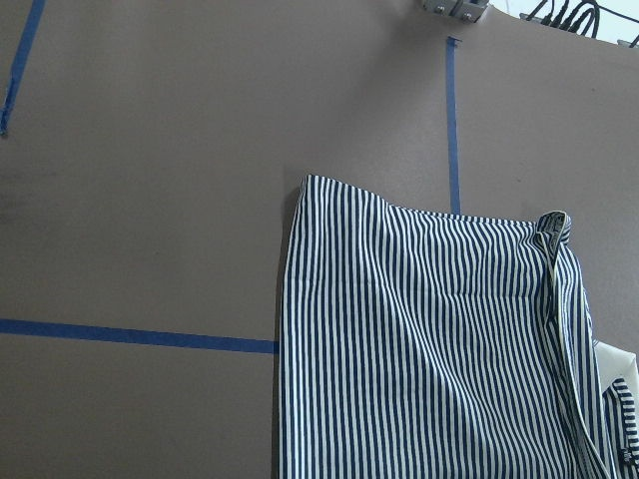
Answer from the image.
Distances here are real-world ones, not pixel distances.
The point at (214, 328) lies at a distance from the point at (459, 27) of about 421 mm.
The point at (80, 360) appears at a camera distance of 331 mm.
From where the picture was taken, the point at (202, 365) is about 350 mm away.
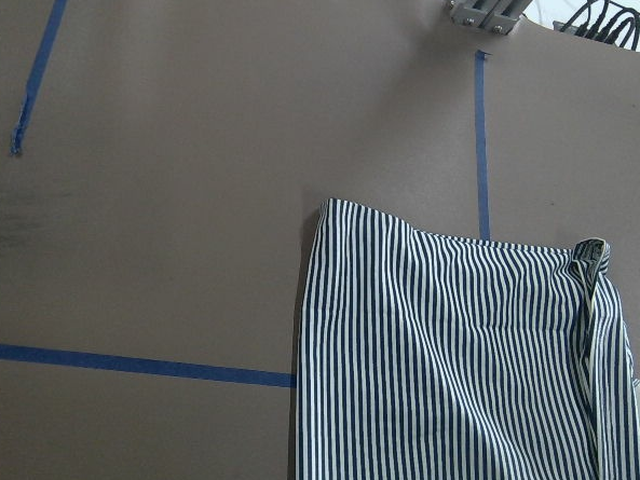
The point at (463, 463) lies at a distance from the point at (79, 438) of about 275 mm.
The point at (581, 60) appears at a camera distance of 555 mm.
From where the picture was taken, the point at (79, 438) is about 333 mm away.
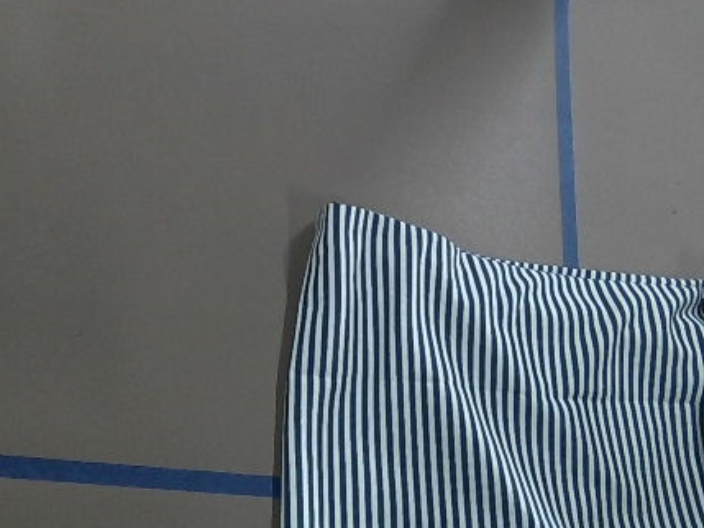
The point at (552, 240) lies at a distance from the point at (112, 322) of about 251 mm.
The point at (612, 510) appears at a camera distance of 394 mm.
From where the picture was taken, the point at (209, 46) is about 440 mm away.
